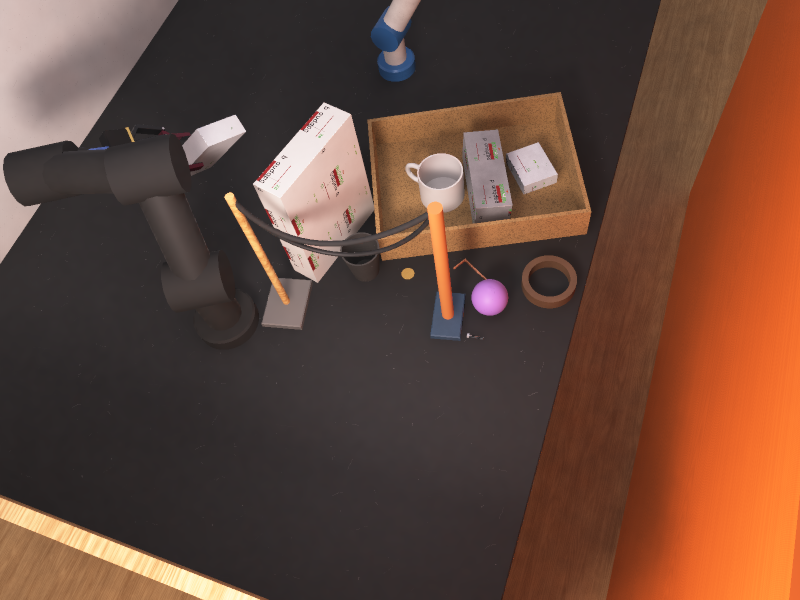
Question: How far away from the viewer does the ball at [489, 297] sit? (Unit: meters)
Answer: 1.26 metres

Question: distance from camera to the box at [317, 188]? (Unit: meters)
Answer: 1.23 metres

Question: What's the z-distance of the spot at pixel [404, 161] from the camera? (Unit: meters)
Answer: 1.51 metres

Question: Guess how far the mug at [439, 177] is from the lens. (Unit: meters)
Answer: 1.47 metres

